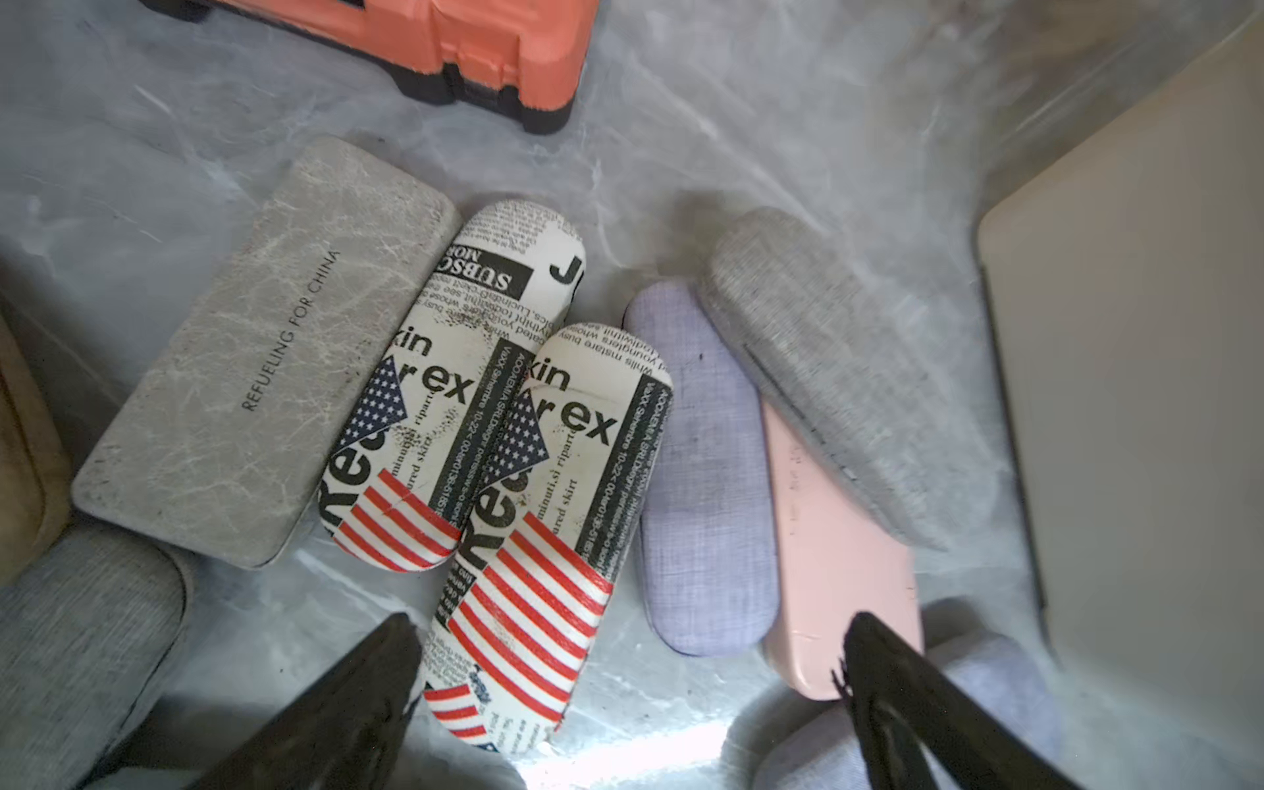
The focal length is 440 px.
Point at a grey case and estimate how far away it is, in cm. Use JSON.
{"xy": [204, 465], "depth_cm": 16.1}
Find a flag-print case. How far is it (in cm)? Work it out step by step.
Location: (419, 437)
Opposite edges: (364, 560), (533, 204)
Size in pixels = sqrt((533 - 364)^2 + (560 - 204)^2) = 394 px
Physical size ≈ 15.5 cm
Distance from the camera = focal length * physical size / size in pixels = 440 * 15.5 / 394 = 17.3 cm
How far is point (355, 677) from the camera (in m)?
0.07
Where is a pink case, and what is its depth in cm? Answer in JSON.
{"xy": [844, 566], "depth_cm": 20.2}
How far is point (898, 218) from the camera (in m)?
0.28
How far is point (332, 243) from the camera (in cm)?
18.2
